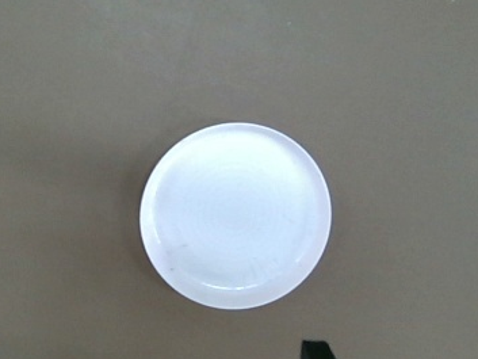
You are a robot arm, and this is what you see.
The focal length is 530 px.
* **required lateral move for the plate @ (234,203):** Right
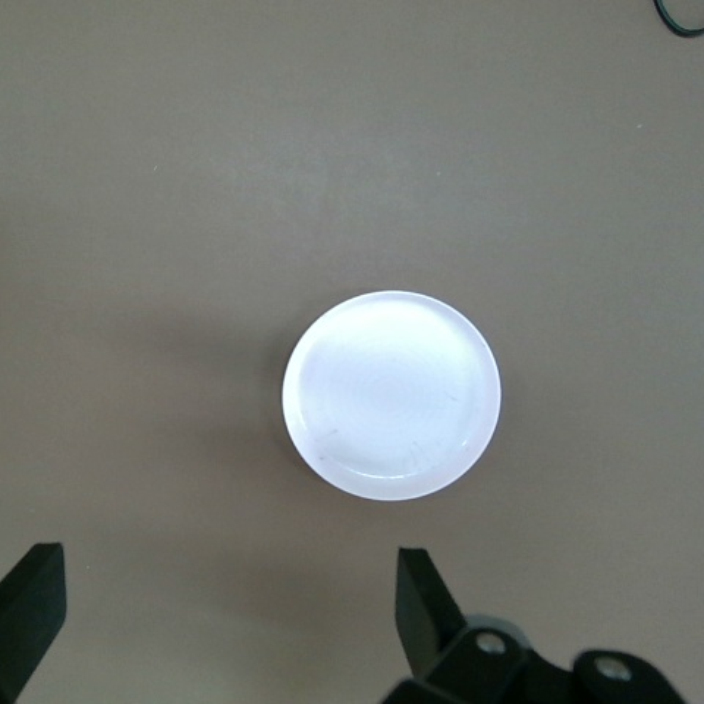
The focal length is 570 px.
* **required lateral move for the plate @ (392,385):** Right
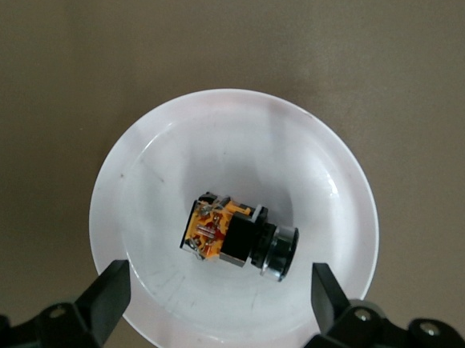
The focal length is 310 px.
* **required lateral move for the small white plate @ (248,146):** Right
